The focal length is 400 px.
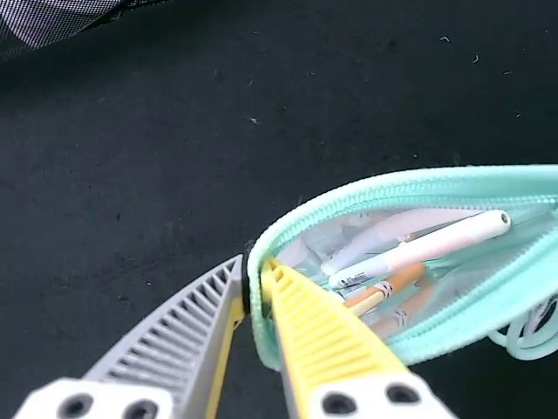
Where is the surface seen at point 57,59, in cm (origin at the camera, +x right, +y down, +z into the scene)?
(-18.4, -12.6, 34.6)

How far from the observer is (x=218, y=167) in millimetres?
309

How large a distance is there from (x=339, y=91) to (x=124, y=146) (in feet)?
0.582

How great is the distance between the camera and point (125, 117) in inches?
12.89

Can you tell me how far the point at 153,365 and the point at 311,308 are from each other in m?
0.042

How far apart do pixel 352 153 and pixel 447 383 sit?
16.9 centimetres

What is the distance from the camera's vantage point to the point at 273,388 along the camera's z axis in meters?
0.282

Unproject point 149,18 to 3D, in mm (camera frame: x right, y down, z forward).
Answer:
(-103, -160, 342)

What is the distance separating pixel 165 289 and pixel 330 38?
9.21 inches

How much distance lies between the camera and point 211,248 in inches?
11.80

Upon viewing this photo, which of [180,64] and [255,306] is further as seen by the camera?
[180,64]

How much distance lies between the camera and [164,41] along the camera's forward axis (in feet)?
1.099

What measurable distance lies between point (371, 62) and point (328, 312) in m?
0.253

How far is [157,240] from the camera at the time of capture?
30.7 centimetres

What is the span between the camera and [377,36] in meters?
0.310

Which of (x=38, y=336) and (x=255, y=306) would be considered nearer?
(x=255, y=306)

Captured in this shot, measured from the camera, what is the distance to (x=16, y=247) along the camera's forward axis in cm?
32.3

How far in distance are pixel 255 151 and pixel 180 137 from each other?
0.207 ft

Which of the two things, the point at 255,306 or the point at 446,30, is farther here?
the point at 446,30

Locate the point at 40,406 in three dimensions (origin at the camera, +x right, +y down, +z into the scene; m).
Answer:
(-0.040, 0.035, 0.070)

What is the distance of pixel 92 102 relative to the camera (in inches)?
13.15
